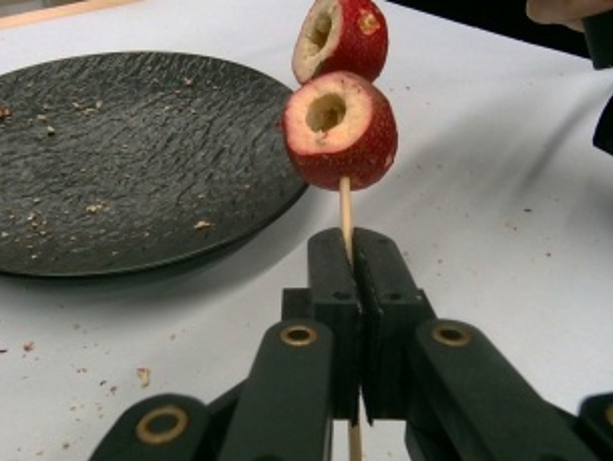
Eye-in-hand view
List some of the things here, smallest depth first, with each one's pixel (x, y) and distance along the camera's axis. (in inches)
1. red hawthorn fruit: [338, 125]; 4.7 in
2. red hawthorn fruit: [334, 35]; 5.2 in

